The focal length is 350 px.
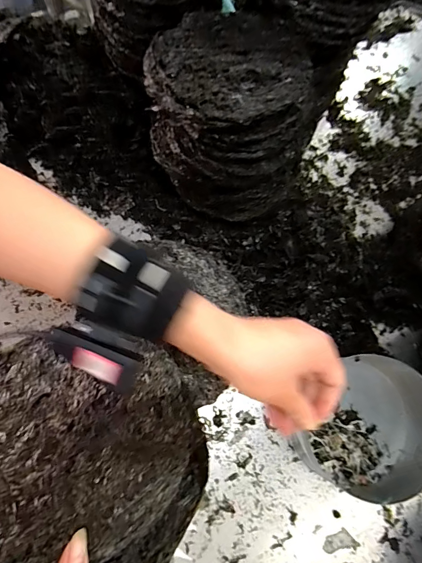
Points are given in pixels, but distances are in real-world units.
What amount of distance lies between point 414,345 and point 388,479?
0.225m

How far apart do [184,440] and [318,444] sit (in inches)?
14.16

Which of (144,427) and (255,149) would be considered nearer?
(144,427)

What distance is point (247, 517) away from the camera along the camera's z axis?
0.532 metres

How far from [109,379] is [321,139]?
653mm

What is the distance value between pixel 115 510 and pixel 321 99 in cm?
67.9

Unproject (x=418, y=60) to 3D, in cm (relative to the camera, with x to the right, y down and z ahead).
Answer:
(43.2, -46.4, 78.4)

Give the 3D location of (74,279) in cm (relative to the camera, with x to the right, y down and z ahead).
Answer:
(-9.0, -0.1, 22.4)

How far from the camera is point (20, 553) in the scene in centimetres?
23.2

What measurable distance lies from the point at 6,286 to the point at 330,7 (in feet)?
2.084

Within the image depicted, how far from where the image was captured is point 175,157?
0.548m

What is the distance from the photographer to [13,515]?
24.5cm

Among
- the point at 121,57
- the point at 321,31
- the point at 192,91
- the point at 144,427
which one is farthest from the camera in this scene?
the point at 121,57

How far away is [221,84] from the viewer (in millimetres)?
450

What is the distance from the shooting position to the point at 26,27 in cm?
60.3

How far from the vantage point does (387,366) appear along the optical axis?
0.528 m

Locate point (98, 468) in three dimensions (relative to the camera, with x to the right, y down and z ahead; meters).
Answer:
(-0.091, 0.150, 0.271)

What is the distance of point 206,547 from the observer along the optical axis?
1.687 ft

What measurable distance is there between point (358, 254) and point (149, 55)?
1.452ft

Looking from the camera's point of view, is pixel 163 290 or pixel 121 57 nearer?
pixel 163 290

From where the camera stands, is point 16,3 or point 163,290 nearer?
point 163,290

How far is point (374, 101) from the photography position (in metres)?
0.749

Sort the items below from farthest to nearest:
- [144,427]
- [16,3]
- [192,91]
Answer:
[16,3] > [192,91] > [144,427]
